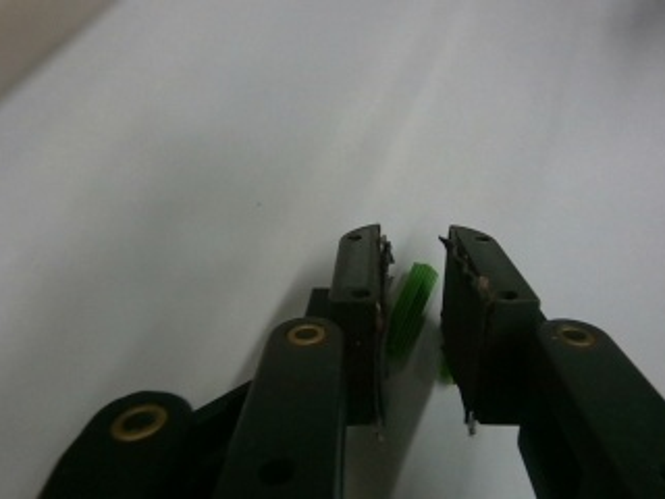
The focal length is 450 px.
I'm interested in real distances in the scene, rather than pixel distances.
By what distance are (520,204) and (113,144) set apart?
0.116 meters

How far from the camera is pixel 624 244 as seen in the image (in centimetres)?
12.7

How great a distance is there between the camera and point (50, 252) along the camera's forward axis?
0.112 meters

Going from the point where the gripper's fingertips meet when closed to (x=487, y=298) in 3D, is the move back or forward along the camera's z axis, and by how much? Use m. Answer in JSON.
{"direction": "back", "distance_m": 0.041}

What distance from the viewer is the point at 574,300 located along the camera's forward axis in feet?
0.387

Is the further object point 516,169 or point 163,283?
point 516,169

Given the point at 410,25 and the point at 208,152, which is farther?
the point at 410,25

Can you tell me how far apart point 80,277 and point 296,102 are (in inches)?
2.98

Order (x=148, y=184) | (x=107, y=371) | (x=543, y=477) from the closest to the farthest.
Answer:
(x=543, y=477), (x=107, y=371), (x=148, y=184)

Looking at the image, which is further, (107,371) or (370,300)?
(107,371)

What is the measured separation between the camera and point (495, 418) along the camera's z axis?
7.5cm

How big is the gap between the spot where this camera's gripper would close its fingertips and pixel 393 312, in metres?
0.010

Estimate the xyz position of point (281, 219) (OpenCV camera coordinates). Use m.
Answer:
(-0.013, -0.008, 0.121)

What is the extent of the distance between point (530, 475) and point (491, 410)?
0.44 inches

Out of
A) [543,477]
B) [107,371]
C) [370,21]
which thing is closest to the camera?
[543,477]

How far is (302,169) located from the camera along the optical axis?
0.129 m

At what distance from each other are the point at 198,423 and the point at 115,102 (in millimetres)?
104

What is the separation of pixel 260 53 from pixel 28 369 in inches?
4.25

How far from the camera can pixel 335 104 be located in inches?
5.51

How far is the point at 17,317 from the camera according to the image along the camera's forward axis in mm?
105

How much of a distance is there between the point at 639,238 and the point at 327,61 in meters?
0.112

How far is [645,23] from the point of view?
0.573 feet

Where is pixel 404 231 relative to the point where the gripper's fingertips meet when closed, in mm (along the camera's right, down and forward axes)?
(0, -12, 11)

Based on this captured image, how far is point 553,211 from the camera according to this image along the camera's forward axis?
130mm

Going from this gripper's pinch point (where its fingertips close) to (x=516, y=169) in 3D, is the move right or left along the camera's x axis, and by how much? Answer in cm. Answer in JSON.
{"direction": "right", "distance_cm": 3.8}

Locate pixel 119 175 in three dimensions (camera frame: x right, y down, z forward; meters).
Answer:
(-0.055, -0.019, 0.123)

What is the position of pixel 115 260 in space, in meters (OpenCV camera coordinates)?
(-0.052, 0.003, 0.113)
